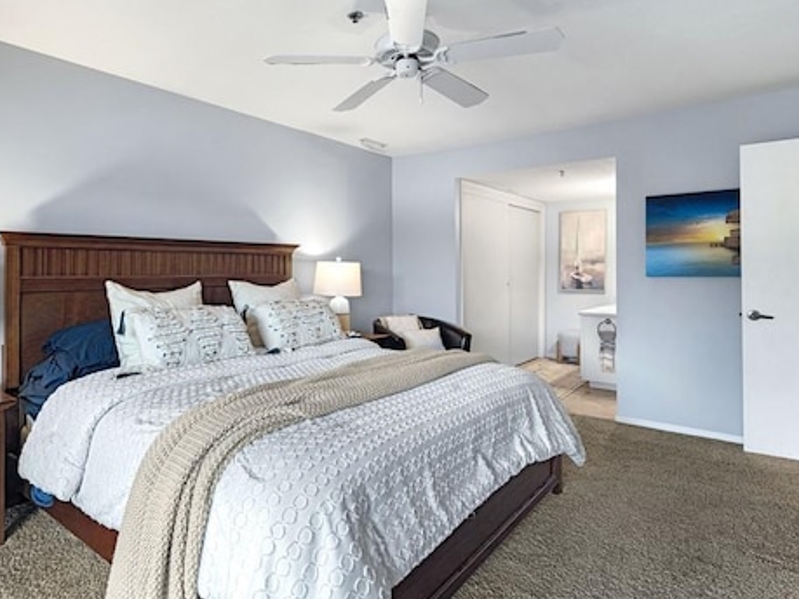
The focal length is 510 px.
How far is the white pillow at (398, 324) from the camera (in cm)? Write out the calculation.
Edges: (382, 325), (421, 323)
Physical size: about 36.8 cm
Size in pixels = sqrt((421 - 382)^2 + (325 - 323)^2) = 39 px
Depth = focal length * physical size / size in pixels = 510 * 36.8 / 39 = 481.2 cm
